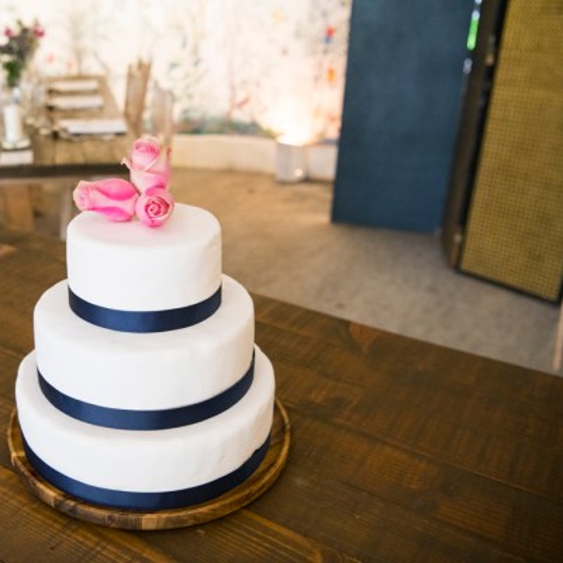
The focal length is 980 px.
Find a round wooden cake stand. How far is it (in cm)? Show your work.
Location: (159, 517)
Edges: (35, 494), (275, 480)
Size in the image = √((275 − 35)² + (494 − 480)²) = 240 px
Physical size ≈ 24.6 cm
Distance = focal length × physical size / size in the image = 980 × 24.6 / 240 = 100.5 cm
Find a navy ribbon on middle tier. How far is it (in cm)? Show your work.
Location: (147, 417)
Edges: (57, 408), (248, 389)
Size in the image = √((248 − 57)² + (408 − 389)²) = 192 px
Physical size ≈ 19.6 cm
Distance = focal length × physical size / size in the image = 980 × 19.6 / 192 = 100.0 cm
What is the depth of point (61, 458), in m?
1.01
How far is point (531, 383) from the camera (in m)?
1.20
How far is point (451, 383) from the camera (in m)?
1.21
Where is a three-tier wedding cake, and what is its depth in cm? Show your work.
Location: (145, 356)
Edges: (140, 140), (148, 508)
Size in the image = √((148 − 140)² + (508 − 140)²) = 368 px
Physical size ≈ 37.5 cm
Distance = focal length × physical size / size in the image = 980 × 37.5 / 368 = 99.9 cm
